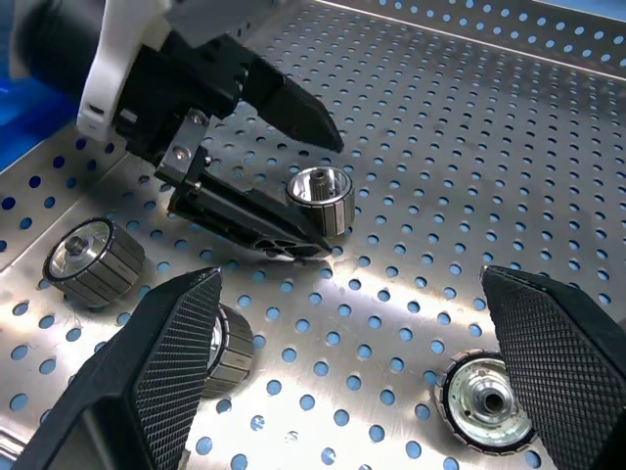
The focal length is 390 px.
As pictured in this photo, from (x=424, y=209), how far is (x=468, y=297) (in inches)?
2.44

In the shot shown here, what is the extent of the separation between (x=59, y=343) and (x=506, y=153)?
30.2 centimetres

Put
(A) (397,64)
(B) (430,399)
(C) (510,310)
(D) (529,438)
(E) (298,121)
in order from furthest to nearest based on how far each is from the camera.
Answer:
(A) (397,64)
(E) (298,121)
(B) (430,399)
(D) (529,438)
(C) (510,310)

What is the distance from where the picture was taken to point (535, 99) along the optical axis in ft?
1.067

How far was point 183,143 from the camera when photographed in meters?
0.155

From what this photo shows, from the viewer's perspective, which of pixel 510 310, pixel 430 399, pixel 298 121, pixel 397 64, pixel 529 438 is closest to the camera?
pixel 510 310

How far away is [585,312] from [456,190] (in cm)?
19.1

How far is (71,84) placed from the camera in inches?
5.84

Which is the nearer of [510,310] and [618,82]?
[510,310]

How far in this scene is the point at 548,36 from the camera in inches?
14.00

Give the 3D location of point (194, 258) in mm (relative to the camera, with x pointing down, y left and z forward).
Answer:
(13, 61, 210)

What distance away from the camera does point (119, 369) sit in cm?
6.0

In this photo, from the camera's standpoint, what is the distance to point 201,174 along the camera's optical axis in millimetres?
163

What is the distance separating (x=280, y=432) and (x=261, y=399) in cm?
1.6

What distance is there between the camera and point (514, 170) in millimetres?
268

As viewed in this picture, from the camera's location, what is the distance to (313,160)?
0.847ft

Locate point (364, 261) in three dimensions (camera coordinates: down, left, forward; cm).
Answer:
(1.6, -3.2, 21.6)

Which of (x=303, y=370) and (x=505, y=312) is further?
(x=303, y=370)

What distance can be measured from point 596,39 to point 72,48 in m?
0.415

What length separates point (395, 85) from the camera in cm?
32.4

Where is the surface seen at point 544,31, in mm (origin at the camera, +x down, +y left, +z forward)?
(-187, -221, 354)

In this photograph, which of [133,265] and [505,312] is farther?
[133,265]

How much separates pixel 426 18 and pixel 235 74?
0.984 feet
